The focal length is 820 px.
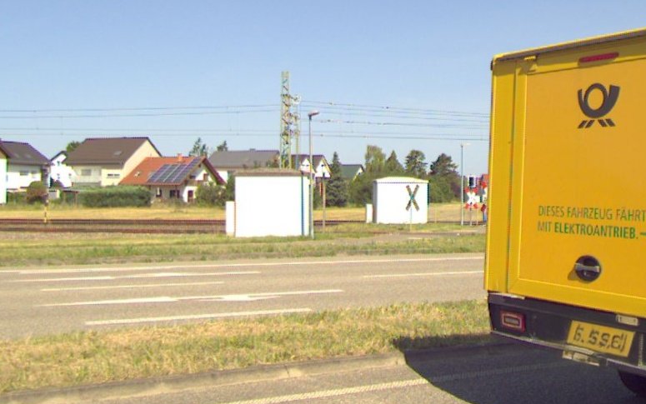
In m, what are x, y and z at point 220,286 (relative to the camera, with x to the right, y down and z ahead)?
(-1.67, 1.32, 13.50)

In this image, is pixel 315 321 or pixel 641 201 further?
pixel 315 321

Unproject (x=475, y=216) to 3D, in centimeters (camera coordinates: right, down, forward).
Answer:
(69, 6, 368)

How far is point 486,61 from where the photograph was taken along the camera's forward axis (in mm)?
3628

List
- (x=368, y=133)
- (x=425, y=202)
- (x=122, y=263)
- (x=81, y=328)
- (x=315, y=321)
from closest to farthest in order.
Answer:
(x=425, y=202) < (x=368, y=133) < (x=81, y=328) < (x=315, y=321) < (x=122, y=263)

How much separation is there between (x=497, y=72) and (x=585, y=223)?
2.46ft

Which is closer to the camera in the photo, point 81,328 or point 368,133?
point 368,133

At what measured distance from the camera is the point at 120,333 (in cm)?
824

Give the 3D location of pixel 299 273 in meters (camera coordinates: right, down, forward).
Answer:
(-0.44, 1.29, 15.55)

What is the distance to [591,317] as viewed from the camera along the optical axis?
3.33 metres

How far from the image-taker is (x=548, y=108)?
331 centimetres

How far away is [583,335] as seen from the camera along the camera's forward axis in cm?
327

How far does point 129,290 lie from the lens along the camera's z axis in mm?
12843

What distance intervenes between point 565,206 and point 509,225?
1.07ft

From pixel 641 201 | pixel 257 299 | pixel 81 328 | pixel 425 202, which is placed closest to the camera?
pixel 641 201

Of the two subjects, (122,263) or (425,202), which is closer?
(425,202)

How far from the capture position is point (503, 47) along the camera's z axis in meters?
3.53

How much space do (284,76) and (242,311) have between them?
1462 inches

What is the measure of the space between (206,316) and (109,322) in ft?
4.26

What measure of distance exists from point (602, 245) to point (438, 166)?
0.88 metres

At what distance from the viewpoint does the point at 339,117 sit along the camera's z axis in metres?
4.62

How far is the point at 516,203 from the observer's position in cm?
346

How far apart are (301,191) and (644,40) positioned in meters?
28.1
